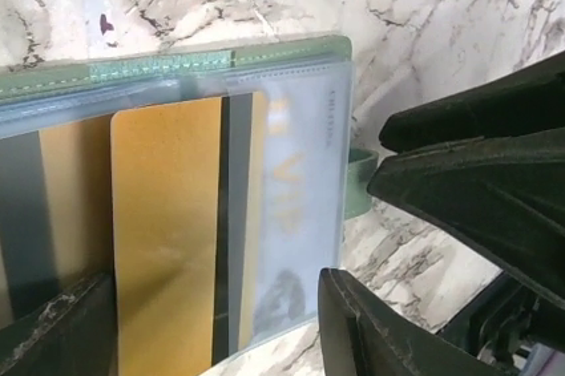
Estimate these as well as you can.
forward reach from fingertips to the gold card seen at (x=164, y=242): 0.3 inches.
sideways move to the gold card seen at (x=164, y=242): Left by 0.6 inches.
